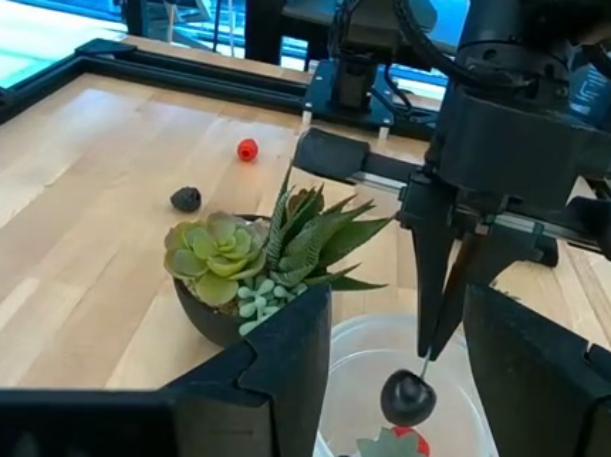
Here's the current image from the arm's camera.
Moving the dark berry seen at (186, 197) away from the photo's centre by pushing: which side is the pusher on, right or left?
Right.
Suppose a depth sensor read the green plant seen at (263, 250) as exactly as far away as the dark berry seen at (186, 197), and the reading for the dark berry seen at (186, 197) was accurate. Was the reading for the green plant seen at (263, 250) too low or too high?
Too high.
